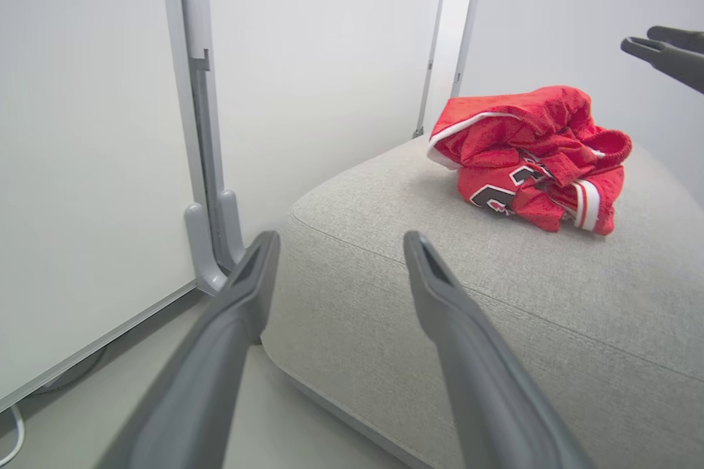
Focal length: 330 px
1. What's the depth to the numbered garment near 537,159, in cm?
33.7
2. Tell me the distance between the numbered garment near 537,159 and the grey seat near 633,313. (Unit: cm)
16.3
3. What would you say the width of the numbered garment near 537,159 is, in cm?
13.2
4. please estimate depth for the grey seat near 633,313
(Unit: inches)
10.0
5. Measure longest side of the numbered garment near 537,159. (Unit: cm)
19.9
